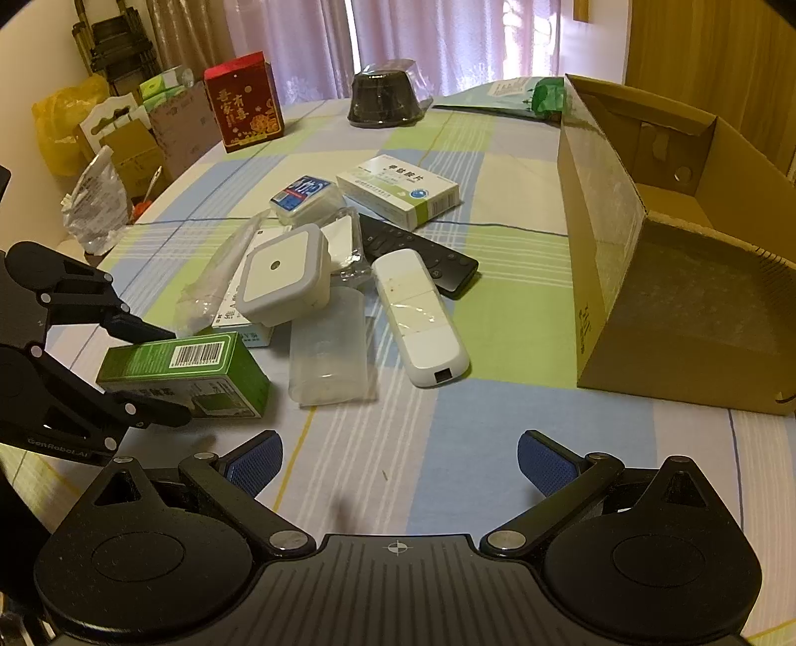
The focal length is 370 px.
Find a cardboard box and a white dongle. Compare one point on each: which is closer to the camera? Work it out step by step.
Cardboard box: pixel (211, 373), depth ≈ 18.7 cm
White dongle: pixel (432, 351), depth ≈ 22.9 cm
Comparison: 18.7 < 22.9
Closer to the camera: cardboard box
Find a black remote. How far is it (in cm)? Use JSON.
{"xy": [451, 270], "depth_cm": 28.1}
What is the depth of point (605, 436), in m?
0.196
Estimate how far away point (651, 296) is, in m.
0.148
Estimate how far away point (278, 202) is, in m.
0.341
